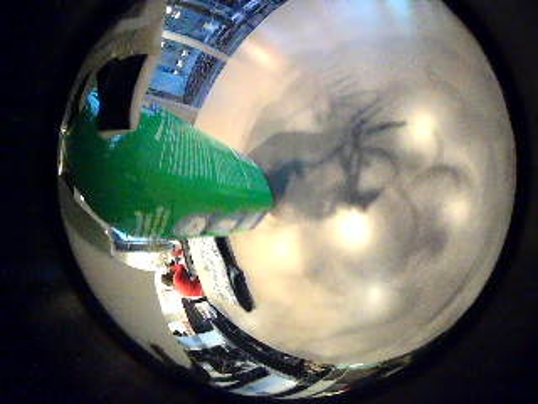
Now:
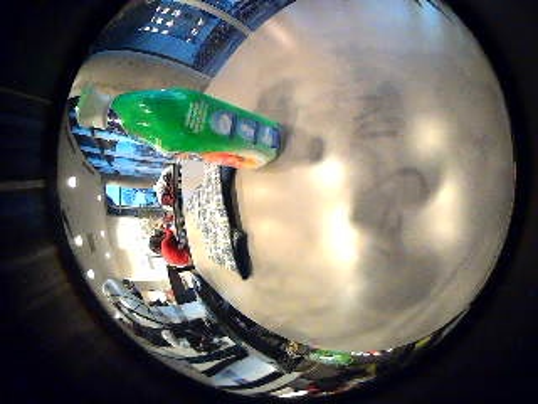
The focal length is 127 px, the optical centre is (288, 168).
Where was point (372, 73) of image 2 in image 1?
[337, 89]
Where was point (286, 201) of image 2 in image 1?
[270, 241]
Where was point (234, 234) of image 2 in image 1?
[231, 272]
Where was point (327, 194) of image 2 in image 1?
[305, 235]
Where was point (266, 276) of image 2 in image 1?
[267, 309]
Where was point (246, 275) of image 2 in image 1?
[249, 308]
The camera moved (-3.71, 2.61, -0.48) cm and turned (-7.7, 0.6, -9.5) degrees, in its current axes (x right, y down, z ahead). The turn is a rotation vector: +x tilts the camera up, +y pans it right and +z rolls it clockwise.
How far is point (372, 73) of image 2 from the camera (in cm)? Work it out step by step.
Same point in image 1: (337, 89)
Lens distortion: too large to triangulate
Estimated depth ~ 11.4 cm
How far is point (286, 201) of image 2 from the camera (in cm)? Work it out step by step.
Same point in image 1: (270, 241)
Lens distortion: too large to triangulate
Estimated depth ~ 16.8 cm
